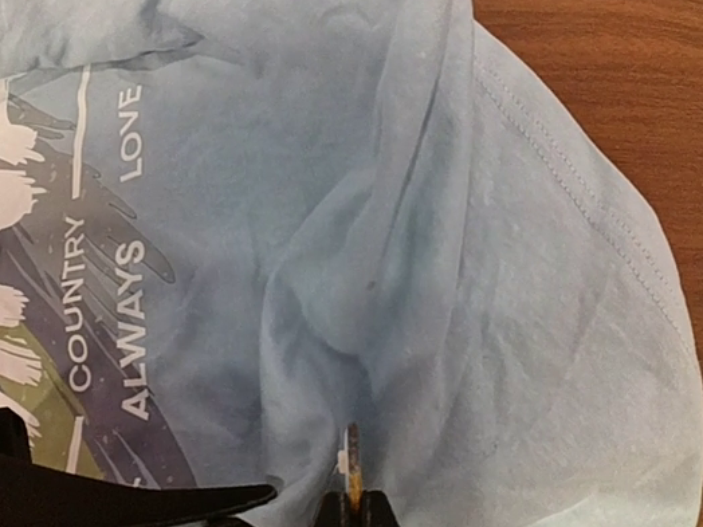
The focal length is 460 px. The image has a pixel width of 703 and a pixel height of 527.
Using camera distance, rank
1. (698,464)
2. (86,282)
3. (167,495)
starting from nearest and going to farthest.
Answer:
1. (167,495)
2. (698,464)
3. (86,282)

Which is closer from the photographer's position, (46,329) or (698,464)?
(698,464)

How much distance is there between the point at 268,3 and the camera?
0.139 meters

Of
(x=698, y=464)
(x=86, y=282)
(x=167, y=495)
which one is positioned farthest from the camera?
(x=86, y=282)

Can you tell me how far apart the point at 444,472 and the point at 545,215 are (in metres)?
0.089

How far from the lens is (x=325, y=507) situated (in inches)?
3.23

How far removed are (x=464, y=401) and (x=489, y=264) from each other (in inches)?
1.71

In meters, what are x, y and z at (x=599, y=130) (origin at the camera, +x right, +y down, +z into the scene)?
(0.089, -0.048, 0.142)

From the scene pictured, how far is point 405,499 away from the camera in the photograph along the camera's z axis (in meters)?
0.134

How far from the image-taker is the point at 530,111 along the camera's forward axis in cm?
14.3

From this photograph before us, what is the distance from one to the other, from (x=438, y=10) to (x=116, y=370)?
0.163m

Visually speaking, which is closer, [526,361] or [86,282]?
[526,361]

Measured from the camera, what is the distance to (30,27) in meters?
0.155

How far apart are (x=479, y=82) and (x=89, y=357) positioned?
0.180 meters

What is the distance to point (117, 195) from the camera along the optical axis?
16.6 cm

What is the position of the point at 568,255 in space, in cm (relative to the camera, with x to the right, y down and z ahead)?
(6.9, -0.3, 13.3)

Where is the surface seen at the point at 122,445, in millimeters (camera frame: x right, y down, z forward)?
(-88, 70, 150)

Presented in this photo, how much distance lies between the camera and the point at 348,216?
14.3 centimetres

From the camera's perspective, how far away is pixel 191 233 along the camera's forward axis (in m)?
0.157

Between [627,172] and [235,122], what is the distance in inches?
5.64

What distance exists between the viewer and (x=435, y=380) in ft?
0.448

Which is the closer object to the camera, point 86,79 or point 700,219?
point 700,219

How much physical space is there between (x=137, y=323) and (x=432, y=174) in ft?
0.385
